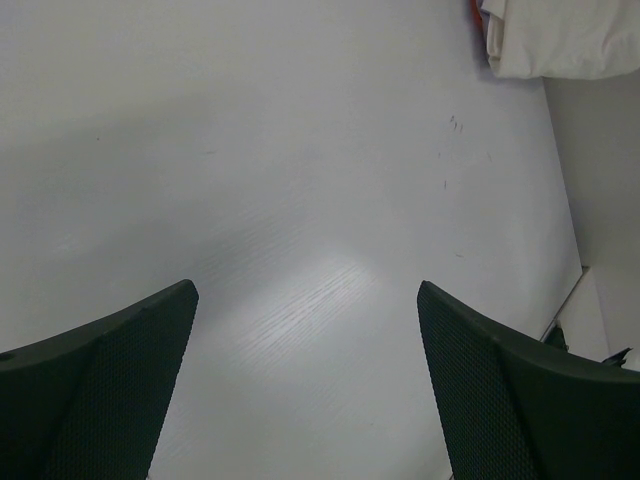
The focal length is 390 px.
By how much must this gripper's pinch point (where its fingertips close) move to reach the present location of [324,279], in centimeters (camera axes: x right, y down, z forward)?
(1.0, 1.7, 22.4)

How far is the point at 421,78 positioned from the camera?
467mm

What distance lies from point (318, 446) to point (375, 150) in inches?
11.85

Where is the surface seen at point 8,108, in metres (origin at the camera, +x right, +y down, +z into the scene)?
(-0.183, -0.080, 0.229)

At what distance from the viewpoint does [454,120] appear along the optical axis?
509mm

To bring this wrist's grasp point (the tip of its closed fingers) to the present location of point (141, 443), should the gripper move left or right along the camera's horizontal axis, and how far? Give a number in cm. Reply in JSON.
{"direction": "left", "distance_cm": 4.2}

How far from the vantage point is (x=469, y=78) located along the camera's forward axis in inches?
20.91

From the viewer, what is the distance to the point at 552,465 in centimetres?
6.6

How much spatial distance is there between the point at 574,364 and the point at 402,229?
37.4 cm

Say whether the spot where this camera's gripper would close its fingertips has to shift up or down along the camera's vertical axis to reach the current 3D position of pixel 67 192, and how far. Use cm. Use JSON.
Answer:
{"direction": "up", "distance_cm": 4.9}

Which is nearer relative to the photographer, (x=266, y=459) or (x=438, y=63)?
(x=266, y=459)

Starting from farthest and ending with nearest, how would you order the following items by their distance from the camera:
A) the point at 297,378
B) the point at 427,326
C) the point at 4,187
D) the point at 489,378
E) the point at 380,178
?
the point at 380,178
the point at 297,378
the point at 4,187
the point at 427,326
the point at 489,378

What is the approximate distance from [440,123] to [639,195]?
1.483 ft

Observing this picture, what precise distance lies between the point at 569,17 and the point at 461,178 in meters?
0.237

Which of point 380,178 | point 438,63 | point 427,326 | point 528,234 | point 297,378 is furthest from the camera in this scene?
point 528,234

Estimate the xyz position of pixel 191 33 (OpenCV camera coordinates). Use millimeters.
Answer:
(-98, -160, 296)

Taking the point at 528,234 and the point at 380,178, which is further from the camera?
the point at 528,234

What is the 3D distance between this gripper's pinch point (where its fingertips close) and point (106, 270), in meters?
0.175

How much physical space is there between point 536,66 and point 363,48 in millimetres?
266

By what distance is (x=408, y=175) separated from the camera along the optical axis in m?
0.451

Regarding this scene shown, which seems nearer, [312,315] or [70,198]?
[70,198]

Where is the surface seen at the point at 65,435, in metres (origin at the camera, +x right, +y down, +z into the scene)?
(-0.048, 0.036, 0.074)

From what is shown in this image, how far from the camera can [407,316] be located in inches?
17.64

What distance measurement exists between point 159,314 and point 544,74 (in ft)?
1.952

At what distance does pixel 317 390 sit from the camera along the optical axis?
1.208ft

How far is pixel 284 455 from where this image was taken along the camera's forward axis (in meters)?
0.346

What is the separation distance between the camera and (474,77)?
0.538 metres
